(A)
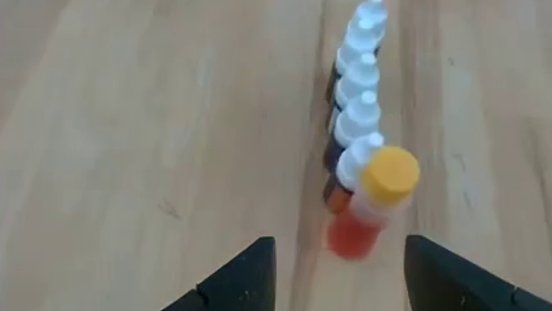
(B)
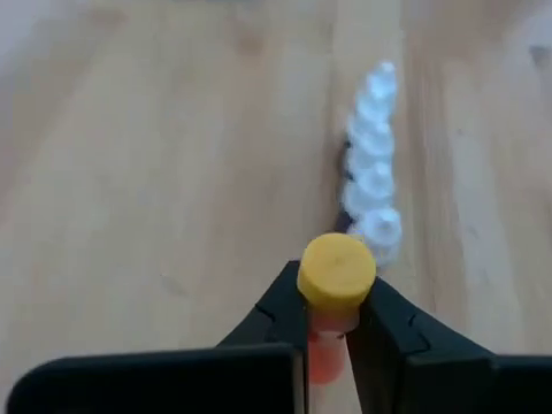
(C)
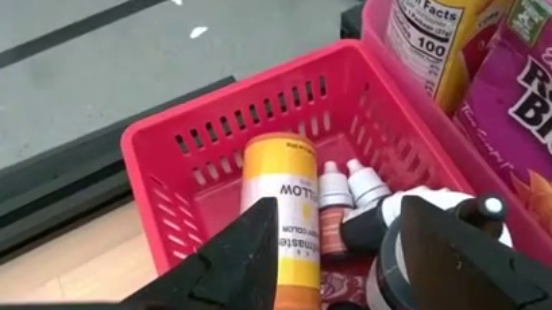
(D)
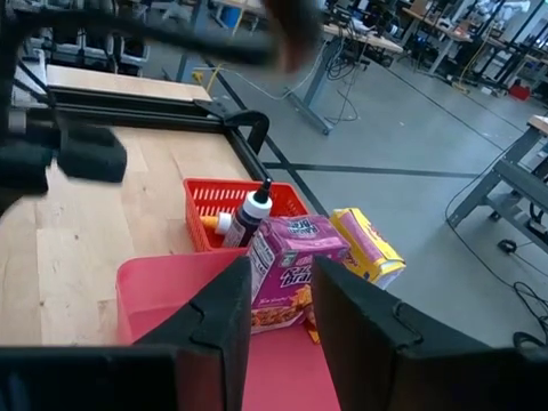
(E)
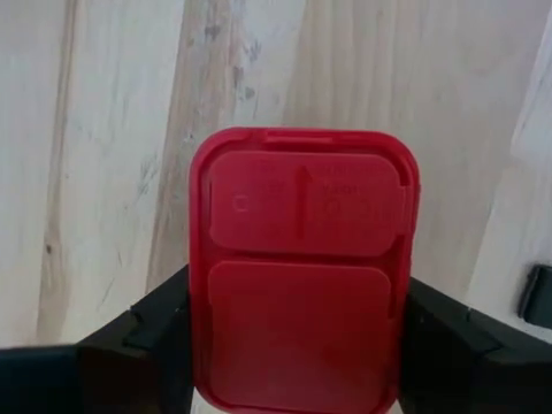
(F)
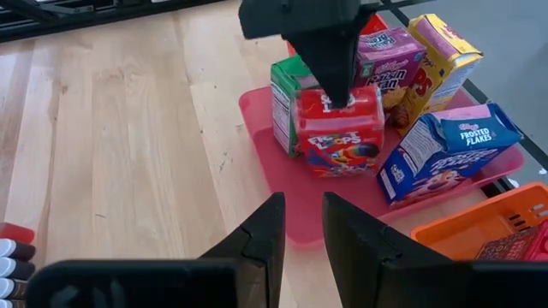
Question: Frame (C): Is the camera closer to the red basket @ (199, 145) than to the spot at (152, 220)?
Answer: no

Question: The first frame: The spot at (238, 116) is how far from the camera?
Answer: around 20 cm

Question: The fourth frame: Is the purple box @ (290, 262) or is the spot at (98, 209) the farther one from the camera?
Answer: the spot at (98, 209)

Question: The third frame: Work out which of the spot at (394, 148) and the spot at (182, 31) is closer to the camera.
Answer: the spot at (394, 148)

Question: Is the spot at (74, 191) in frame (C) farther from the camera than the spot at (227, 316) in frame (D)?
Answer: yes

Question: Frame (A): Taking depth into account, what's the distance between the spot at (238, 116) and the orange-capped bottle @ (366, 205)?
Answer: around 10 cm

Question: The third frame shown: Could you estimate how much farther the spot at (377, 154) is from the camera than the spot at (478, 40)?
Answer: around 6 cm

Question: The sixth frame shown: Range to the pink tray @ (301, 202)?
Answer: around 32 cm

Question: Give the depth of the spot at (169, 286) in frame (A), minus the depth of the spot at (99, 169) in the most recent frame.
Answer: -18 cm

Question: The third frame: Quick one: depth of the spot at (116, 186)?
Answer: around 21 cm

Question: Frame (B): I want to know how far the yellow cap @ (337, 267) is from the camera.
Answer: around 8 cm

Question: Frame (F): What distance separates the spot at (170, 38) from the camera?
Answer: around 48 cm

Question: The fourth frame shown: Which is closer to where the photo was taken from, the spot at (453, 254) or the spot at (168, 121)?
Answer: the spot at (168, 121)

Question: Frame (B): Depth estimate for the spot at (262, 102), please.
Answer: around 22 cm

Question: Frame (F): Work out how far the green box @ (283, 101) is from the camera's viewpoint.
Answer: around 27 cm

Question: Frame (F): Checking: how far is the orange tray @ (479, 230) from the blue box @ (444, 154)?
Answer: around 14 cm

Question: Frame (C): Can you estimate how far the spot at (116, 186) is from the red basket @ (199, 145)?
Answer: around 5 cm

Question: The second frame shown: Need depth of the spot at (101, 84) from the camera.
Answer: around 21 cm

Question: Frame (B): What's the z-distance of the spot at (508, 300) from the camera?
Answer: around 16 cm

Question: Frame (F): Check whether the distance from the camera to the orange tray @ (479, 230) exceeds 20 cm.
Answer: yes

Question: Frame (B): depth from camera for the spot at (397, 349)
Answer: around 6 cm

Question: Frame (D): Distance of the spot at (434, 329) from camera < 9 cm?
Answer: yes

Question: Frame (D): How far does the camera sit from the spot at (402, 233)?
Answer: around 225 cm

